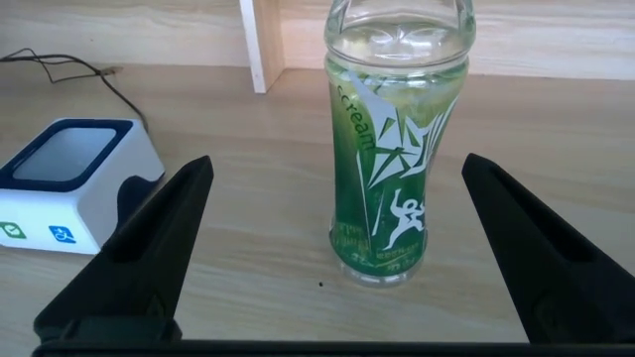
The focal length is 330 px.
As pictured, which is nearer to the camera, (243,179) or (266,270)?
(266,270)

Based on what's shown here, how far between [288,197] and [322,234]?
56 millimetres

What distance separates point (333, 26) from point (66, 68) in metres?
0.719

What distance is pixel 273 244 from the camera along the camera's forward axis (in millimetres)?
264

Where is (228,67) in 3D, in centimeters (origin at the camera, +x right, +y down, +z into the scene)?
(-15.1, -19.8, 56.9)

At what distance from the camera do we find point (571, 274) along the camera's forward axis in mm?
70

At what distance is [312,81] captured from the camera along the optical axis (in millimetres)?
494

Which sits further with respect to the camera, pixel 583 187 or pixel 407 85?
pixel 583 187

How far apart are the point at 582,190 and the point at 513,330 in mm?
166

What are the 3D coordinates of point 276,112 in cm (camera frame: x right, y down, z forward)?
(-5.1, -9.0, 43.3)

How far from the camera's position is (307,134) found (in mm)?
385

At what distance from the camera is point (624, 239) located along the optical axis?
244 millimetres

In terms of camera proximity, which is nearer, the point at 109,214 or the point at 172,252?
the point at 172,252

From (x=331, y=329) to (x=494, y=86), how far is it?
0.392 metres

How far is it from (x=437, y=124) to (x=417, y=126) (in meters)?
0.012

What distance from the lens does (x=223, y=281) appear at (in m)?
0.241

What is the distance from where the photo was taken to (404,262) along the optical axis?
20.9 centimetres

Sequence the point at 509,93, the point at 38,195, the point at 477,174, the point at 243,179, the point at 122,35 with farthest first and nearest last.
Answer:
the point at 122,35 > the point at 509,93 > the point at 243,179 > the point at 38,195 > the point at 477,174

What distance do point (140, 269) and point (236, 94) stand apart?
44.2 centimetres

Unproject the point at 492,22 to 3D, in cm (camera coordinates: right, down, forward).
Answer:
(22.9, -20.4, 41.3)

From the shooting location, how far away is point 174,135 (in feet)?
1.344

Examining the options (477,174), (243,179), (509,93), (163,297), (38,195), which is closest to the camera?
(163,297)

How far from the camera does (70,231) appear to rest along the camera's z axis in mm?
245
